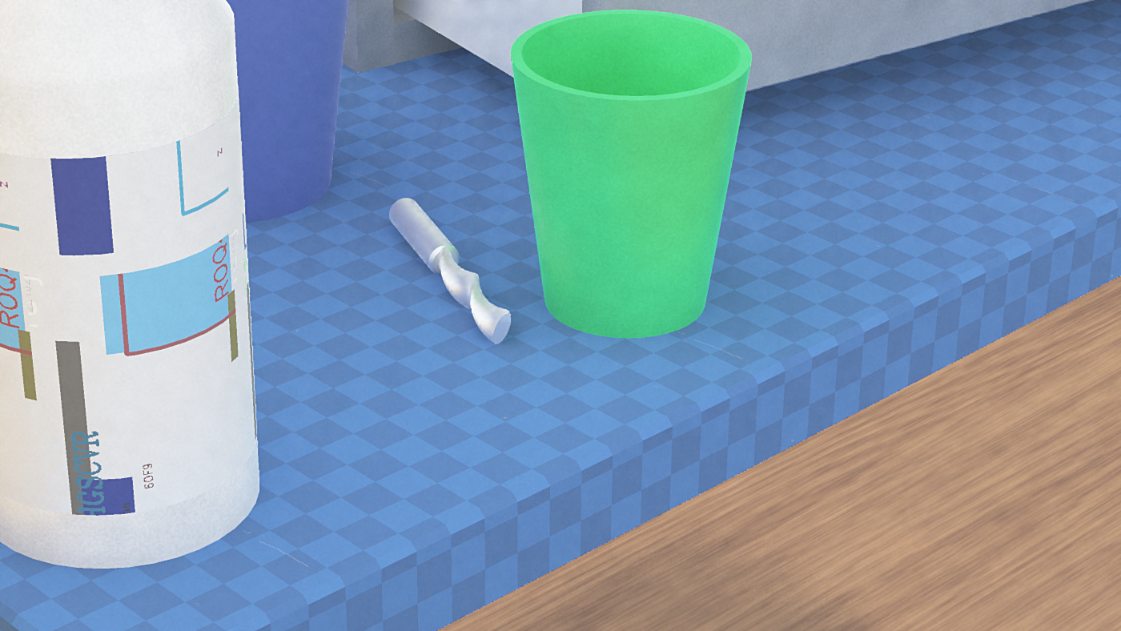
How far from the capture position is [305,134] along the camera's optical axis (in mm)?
754

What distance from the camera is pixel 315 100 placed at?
2.465 ft

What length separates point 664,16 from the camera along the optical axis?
27.81 inches

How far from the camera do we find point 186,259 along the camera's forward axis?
1.854 feet

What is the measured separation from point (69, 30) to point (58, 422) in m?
0.10

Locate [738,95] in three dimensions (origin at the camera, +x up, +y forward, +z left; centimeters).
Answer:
(5.9, 67.2, -4.8)

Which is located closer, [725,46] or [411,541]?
[411,541]

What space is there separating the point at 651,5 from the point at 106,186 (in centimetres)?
27.0

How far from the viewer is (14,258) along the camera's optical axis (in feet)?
1.82

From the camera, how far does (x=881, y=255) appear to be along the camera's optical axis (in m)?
0.74

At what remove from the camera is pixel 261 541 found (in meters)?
0.60

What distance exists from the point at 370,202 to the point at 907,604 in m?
1.02

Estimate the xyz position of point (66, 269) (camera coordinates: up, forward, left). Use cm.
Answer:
(1.0, 55.5, 11.0)

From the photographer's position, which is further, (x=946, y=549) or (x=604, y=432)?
(x=946, y=549)

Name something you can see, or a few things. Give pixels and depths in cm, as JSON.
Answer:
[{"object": "cup", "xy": [628, 162], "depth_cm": 66.3}]

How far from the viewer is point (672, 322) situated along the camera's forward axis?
698 mm

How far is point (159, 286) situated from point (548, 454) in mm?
124

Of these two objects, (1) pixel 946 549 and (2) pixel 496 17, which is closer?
(2) pixel 496 17
